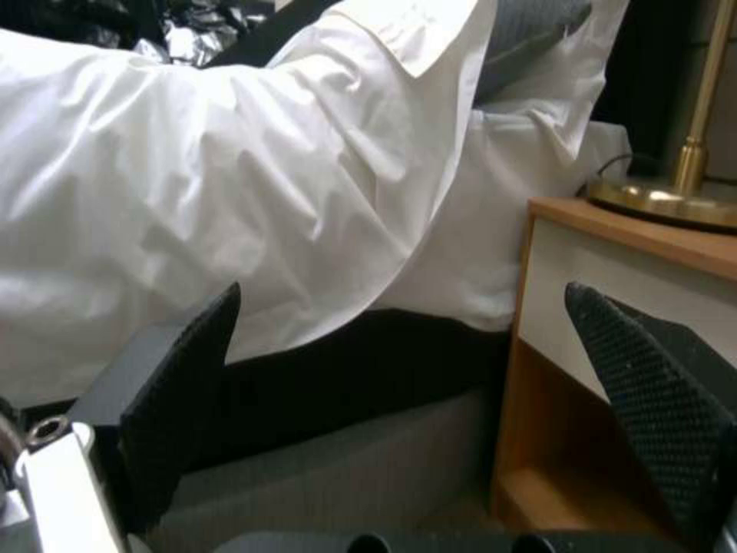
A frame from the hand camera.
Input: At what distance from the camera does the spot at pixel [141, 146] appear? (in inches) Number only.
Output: 10.4
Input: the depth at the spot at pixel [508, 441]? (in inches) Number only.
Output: 23.0
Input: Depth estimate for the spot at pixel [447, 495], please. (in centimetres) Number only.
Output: 61.3
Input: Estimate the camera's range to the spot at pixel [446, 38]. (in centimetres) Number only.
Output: 31.8
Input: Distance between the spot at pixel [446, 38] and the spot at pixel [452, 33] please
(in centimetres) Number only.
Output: 0.6
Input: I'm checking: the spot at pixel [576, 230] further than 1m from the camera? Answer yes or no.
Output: no
